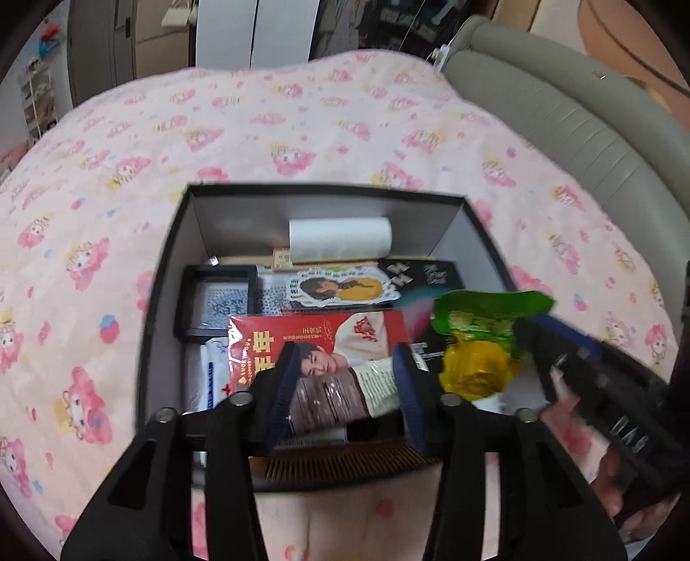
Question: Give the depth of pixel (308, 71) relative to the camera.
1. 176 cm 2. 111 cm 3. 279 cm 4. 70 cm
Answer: 4

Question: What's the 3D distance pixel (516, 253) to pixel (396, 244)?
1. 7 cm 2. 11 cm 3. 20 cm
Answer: 3

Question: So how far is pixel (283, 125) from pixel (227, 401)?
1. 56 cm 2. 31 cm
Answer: 1

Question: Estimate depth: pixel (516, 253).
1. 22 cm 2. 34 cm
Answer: 2

